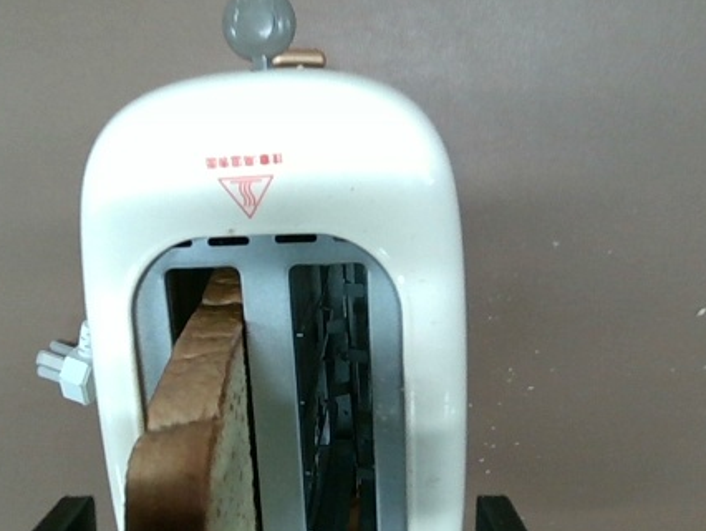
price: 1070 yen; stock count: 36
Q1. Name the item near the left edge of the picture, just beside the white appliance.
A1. It is a white electrical plug with prongs.

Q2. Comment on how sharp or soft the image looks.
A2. The image is somewhat soft and grainy, with little fine detail.

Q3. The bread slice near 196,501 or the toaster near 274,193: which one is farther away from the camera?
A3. toaster

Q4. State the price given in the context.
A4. The price given is 1070 yen.

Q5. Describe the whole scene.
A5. A white toaster with two slots sits on a plain brownish surface, seen from above. A slice of bread sticks up out of the left slot while the right slot has no bread showing. Small pale crumbs are scattered on the surface to the right, and dark gripper tips show at the bottom corners.

